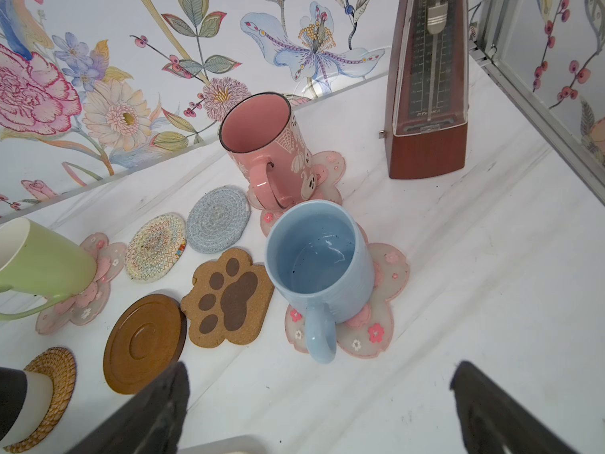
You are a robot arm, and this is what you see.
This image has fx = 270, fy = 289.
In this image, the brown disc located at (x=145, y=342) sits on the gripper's left.
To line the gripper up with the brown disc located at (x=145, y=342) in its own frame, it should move 8.3 inches to the left and 7.3 inches down.
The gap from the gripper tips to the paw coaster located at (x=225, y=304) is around 10.5 inches.
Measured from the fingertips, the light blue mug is 9.1 inches away.
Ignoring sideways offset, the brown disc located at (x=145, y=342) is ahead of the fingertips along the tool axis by 7.0 inches.
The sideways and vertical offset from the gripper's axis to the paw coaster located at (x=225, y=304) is 4.4 inches to the left and 5.7 inches down.
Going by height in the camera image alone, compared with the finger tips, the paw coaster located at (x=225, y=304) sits higher.
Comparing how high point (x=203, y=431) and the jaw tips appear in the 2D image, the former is lower.
